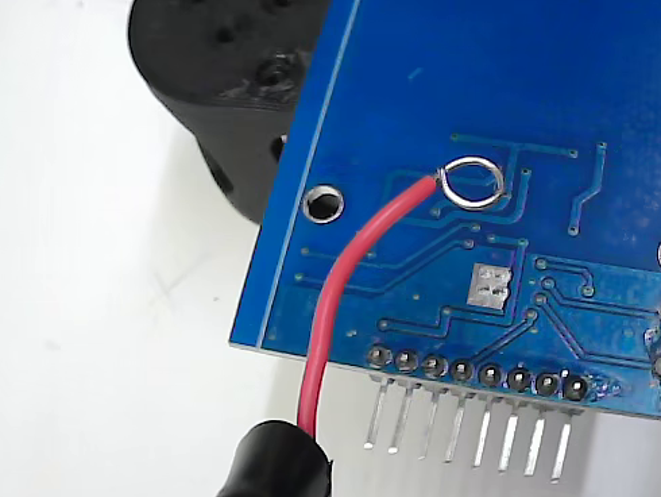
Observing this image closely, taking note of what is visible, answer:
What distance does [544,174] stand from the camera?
182mm

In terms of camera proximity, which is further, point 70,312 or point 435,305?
point 70,312

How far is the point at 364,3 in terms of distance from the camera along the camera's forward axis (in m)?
0.21

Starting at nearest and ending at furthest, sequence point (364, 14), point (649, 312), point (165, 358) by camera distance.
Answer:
point (649, 312) < point (364, 14) < point (165, 358)

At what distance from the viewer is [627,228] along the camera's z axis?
6.85 inches

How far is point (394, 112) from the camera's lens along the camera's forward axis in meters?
0.20

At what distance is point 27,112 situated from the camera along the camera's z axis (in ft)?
1.07

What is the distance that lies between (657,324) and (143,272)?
16.8 cm

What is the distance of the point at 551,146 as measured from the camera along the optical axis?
18.4cm

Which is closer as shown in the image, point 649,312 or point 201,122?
point 649,312

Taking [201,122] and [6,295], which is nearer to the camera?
[201,122]

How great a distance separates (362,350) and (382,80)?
6.0 centimetres

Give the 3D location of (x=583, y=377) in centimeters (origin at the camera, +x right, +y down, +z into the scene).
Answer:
(4.6, 2.4, 16.4)

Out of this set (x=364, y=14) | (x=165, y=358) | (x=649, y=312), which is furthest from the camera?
(x=165, y=358)

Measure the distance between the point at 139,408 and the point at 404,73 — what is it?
0.13 m

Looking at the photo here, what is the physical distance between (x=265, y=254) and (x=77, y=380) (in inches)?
4.50

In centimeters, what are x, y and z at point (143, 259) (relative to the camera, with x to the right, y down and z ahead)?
(-5.8, 0.4, 28.5)

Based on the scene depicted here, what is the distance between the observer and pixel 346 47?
0.672 feet

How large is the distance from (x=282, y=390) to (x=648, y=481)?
10.3 cm

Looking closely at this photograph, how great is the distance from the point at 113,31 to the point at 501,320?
215mm

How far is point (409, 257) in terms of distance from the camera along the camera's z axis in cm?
18.2

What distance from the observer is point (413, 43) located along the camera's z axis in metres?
0.20

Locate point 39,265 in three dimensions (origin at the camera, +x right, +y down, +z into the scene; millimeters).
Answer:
(-97, 5, 295)
